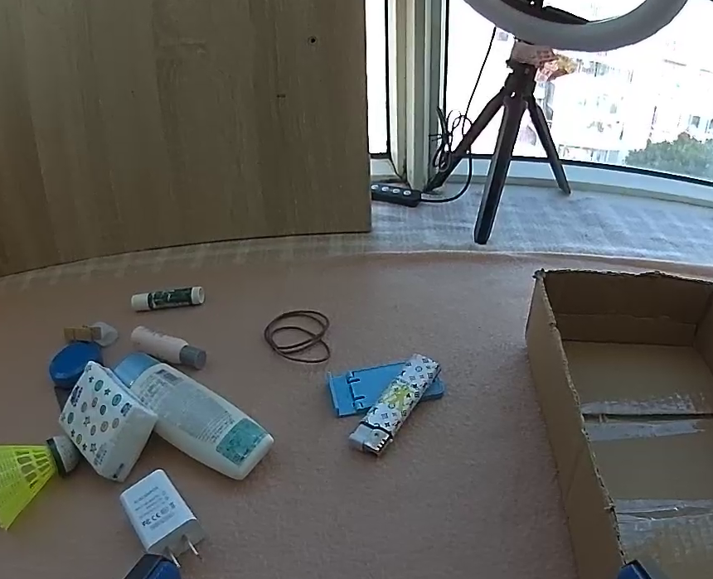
In this picture, how far from the camera is the tripod at pixel (519, 112)? A rough figure will do.
Answer: 495 millimeters
The blue stand at pixel (348, 393) is it farther from camera than the spot at (99, 74)? True or false?
Answer: false
What's the z-distance of the spot at (353, 178) from the camera? A rough figure will do.
Answer: 518 millimeters
what is distance of the yellow shuttlecock at pixel (16, 470) to the camera
A rough figure will do.
Answer: 270 millimeters
depth of the patterned lighter at pixel (394, 409) relative to the white charger plug at pixel (160, 511), how much more
A rough figure will do.
Answer: 64 millimeters
Please tell me whether the spot at (258, 199) or the white lotion bottle at pixel (203, 417) is farther from the camera.
Answer: the spot at (258, 199)
